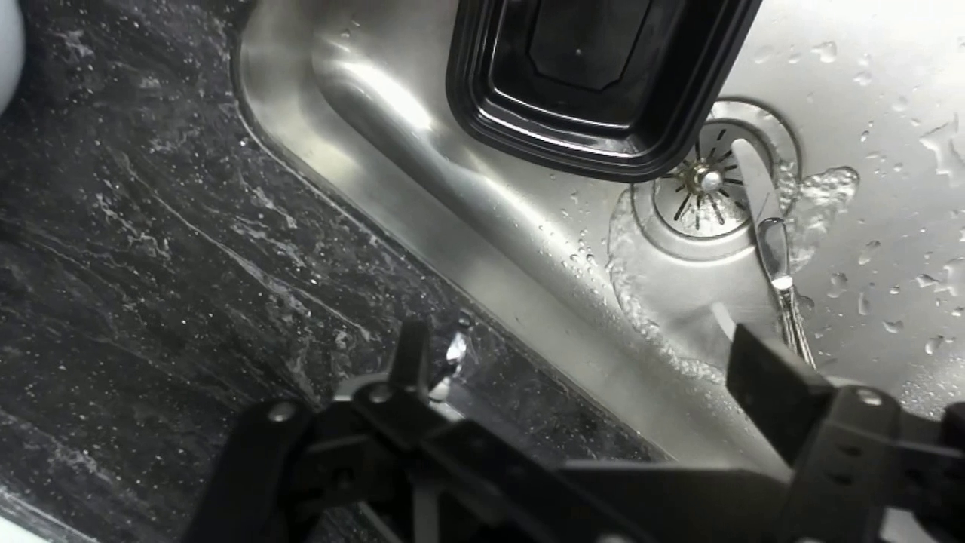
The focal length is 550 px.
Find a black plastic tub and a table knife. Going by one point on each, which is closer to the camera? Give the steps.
Black plastic tub: at (595, 90), depth ≈ 35.6 cm
Table knife: at (773, 241), depth ≈ 40.3 cm
Compare the depths: 35.6 < 40.3
Closer to the camera: black plastic tub
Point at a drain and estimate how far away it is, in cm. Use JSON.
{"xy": [705, 180], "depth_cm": 40.0}
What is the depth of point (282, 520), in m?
0.083
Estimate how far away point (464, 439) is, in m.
0.093
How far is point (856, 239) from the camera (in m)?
0.399
